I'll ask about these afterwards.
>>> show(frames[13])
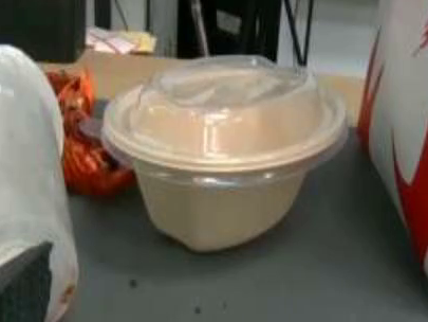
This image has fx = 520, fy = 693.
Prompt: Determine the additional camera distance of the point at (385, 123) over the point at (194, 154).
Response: Around 5.2 in

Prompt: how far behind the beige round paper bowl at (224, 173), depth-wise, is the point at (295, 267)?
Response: Around 1.9 in

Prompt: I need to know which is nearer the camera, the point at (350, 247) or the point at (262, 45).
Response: The point at (350, 247)

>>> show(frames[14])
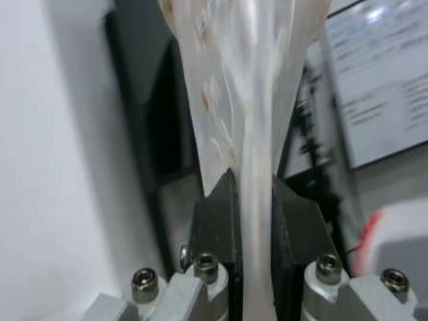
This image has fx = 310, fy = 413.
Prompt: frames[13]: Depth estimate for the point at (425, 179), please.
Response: Around 13.4 in

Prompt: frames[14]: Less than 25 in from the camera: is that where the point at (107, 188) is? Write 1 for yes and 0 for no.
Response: 0

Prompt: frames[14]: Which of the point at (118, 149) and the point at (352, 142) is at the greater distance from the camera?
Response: The point at (352, 142)

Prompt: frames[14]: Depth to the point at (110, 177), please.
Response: Around 34.0 in

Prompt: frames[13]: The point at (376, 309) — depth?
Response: Around 12.1 in

